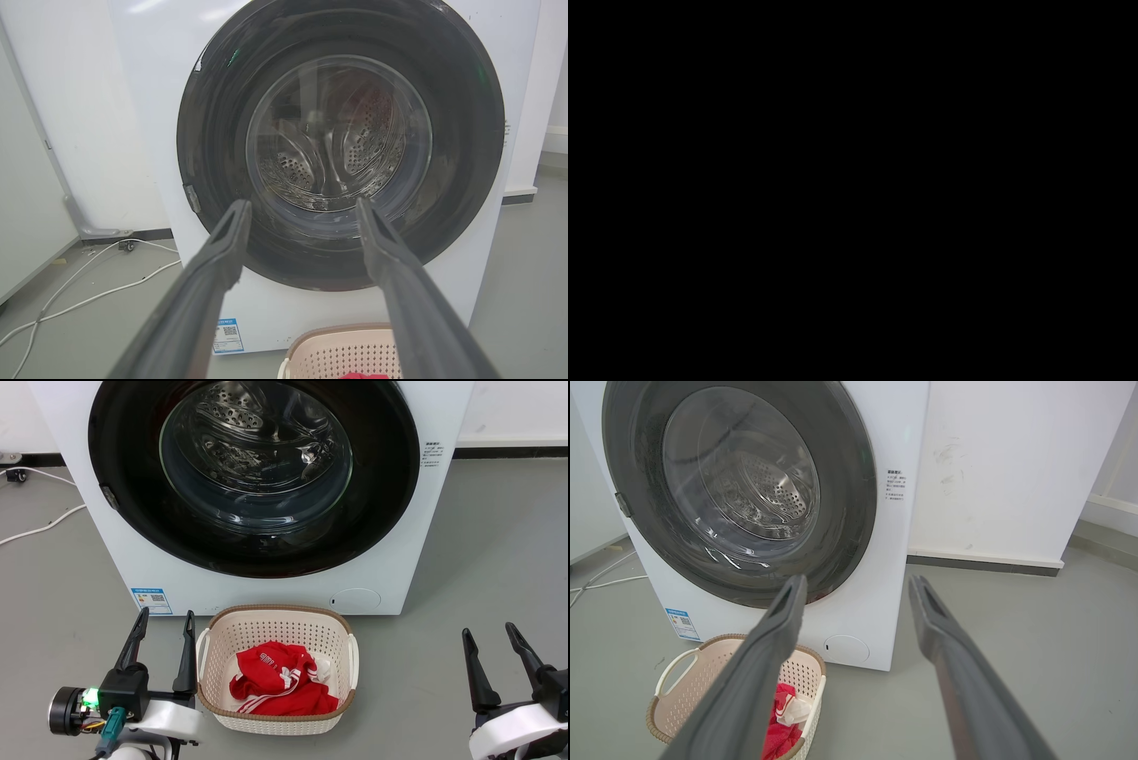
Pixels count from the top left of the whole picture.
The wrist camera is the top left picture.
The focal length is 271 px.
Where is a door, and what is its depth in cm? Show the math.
Location: (218, 149)
Endpoints: (177, 145), (502, 145)
Apparent span = 502 - 177 = 325 px
Actual span: about 48.6 cm
Depth = focal length * actual span / apparent span = 271 * 48.6 / 325 = 40.5 cm
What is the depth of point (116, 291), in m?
0.901
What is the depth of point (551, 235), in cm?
96.5
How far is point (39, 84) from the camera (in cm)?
89.3
